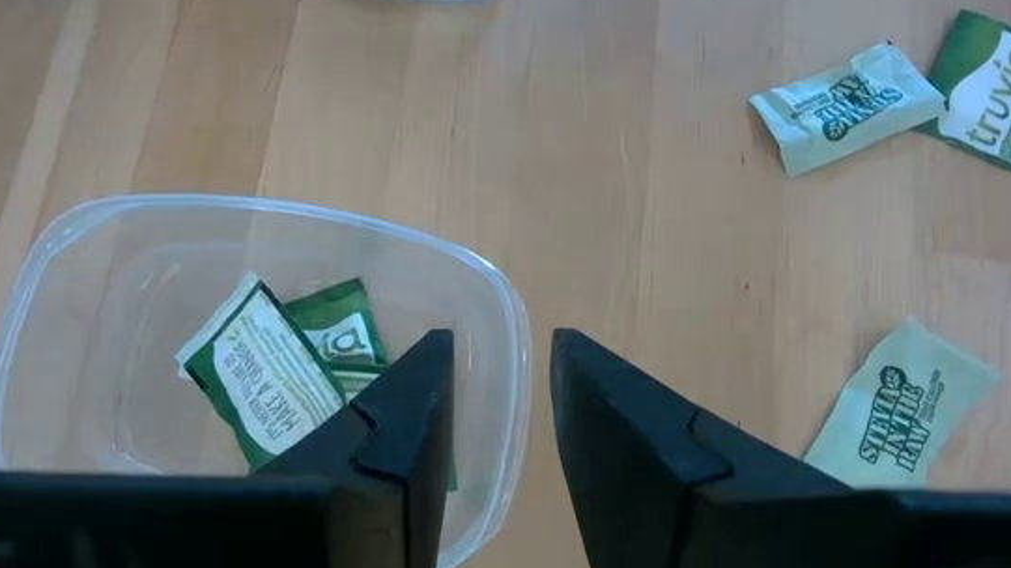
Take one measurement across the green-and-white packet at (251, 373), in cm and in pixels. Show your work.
Physical size ≈ 3.7 cm
Opposite edges: (211, 402), (304, 335)
Size in the image = √((304 − 211)² + (402 − 335)²) = 115 px
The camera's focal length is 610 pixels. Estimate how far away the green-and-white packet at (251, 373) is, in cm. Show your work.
Distance = focal length × physical size / size in the image = 610 × 3.7 / 115 = 19.6 cm
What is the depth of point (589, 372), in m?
0.085
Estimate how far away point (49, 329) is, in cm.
21.2
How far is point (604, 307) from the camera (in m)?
0.208
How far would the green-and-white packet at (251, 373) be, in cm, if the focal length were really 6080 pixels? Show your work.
Distance = focal length × physical size / size in the image = 6080 × 3.7 / 115 = 195.6 cm
